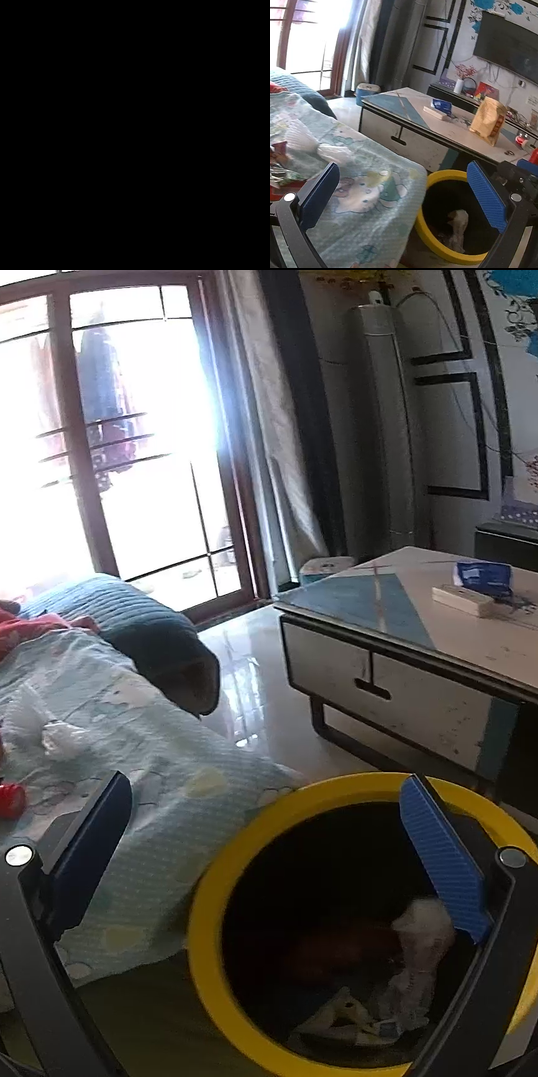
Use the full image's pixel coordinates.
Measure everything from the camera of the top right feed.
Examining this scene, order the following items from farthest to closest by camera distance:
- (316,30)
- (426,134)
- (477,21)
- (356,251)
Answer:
(477,21) > (316,30) > (426,134) > (356,251)

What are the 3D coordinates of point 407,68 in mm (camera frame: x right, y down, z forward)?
(57, -1001, 2261)

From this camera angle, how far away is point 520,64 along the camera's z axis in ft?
5.142

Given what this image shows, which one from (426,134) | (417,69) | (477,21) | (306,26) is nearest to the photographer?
(426,134)

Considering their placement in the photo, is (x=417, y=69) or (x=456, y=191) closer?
(x=456, y=191)

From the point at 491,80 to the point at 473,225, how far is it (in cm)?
213.7

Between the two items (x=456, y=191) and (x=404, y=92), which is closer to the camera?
(x=456, y=191)

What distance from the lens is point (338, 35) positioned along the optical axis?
62.50 inches

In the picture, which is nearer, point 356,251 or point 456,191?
point 356,251

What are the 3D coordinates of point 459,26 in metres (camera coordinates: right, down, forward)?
(0.867, -1.628, 1.889)

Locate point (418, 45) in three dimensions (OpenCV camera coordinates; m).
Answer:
(0.256, -1.456, 2.296)

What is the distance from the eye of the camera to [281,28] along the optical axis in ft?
3.056

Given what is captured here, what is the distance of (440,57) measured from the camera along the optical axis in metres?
2.220

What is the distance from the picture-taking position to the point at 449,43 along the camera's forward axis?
2.068 meters

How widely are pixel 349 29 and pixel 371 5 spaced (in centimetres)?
42.7

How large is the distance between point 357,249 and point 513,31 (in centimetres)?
256.8

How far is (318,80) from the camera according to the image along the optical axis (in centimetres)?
175.9

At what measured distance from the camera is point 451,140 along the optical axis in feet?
2.604

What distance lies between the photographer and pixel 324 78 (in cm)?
182.9

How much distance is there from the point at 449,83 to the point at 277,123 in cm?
224.6

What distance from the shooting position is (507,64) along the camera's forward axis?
5.501ft

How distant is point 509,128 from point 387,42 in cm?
205.0

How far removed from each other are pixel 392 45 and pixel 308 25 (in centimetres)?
127.7
